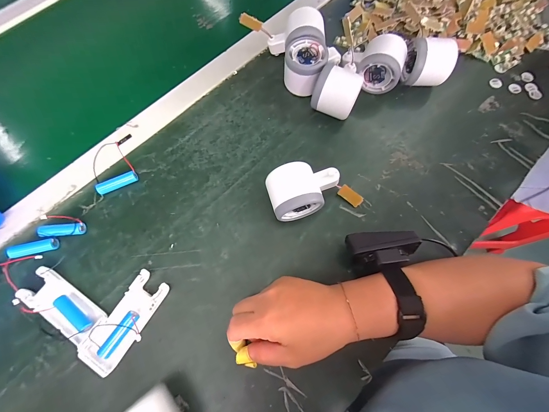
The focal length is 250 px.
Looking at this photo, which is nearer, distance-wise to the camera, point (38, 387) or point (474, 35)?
point (38, 387)

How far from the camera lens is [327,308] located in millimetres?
224

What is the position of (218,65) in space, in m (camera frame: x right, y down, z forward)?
(-0.088, -0.220, 0.384)

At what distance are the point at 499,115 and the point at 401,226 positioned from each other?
230 millimetres

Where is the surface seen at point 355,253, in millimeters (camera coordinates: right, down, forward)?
(85, 49, 257)

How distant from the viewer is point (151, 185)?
0.331m

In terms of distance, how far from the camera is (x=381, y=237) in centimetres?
26.5

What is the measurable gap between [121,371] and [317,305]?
0.225 meters

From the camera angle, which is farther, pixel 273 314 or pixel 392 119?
pixel 392 119

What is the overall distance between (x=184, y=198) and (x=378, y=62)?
317mm

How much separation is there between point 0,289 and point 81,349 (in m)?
0.131

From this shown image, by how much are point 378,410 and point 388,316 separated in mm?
104

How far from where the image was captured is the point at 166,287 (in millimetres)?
286

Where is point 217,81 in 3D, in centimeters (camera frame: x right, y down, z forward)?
(-8.8, -19.2, 38.0)

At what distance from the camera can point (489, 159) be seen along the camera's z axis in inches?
13.13

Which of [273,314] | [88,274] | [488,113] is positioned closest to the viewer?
[273,314]

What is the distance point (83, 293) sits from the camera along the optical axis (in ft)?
0.949

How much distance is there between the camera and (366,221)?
0.315 m

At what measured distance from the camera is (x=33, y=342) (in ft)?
0.892

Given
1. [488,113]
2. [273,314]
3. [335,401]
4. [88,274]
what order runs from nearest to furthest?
[273,314] → [335,401] → [88,274] → [488,113]

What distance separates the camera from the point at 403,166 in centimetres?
33.5

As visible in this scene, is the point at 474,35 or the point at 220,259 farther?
the point at 474,35

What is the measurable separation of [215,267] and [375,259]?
0.182 meters
